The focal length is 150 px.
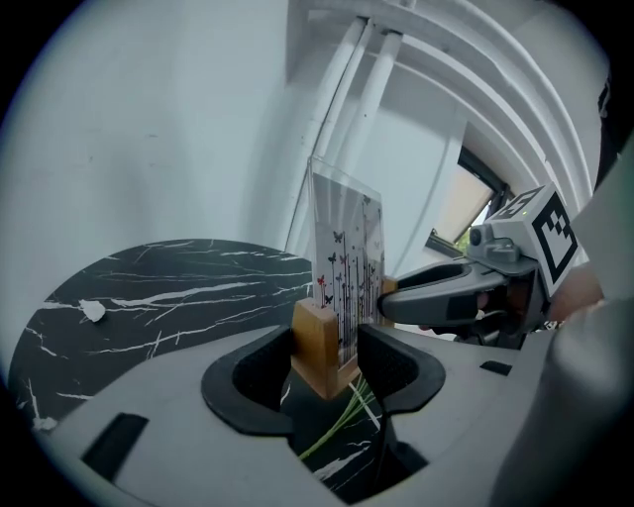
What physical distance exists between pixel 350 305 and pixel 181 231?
0.58 meters

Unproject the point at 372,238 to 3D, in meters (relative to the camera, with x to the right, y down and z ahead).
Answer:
(0.044, -0.013, 0.118)

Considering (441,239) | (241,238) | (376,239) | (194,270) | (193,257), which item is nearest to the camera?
(376,239)

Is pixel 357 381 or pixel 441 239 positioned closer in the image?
pixel 357 381

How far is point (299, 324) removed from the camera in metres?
0.10

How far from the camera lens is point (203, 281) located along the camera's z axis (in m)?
0.26

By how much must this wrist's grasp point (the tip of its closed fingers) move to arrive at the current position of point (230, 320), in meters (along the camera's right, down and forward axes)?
(-0.154, 0.058, 0.104)

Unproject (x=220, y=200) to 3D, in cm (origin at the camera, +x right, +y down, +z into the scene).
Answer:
(-41.7, -22.6, 54.8)

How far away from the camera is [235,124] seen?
1.405 ft

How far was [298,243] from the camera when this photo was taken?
2.305 ft

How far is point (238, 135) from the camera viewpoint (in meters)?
0.47

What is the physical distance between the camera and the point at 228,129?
41.1 cm

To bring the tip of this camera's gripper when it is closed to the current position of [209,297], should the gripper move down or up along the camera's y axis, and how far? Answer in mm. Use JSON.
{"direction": "down", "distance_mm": 29}

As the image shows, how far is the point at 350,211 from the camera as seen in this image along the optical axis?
0.10 meters

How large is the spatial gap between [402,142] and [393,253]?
651mm

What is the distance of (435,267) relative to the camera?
13.4 centimetres

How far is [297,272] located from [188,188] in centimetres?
45.2

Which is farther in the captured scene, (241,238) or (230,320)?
(241,238)

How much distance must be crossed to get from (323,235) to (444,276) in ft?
0.47

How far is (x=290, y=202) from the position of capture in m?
0.61

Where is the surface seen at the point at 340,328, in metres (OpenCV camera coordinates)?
(0.015, 0.054, 0.100)

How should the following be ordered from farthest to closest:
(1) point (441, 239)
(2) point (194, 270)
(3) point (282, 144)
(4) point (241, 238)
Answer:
(1) point (441, 239) → (4) point (241, 238) → (3) point (282, 144) → (2) point (194, 270)

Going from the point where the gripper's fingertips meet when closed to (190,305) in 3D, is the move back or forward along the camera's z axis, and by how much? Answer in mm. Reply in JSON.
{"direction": "forward", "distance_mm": 94}

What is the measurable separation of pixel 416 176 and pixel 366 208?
34.34 inches

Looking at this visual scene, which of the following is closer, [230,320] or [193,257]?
[230,320]

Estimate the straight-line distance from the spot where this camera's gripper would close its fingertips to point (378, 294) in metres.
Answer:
0.05

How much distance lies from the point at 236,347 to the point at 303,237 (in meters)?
0.64
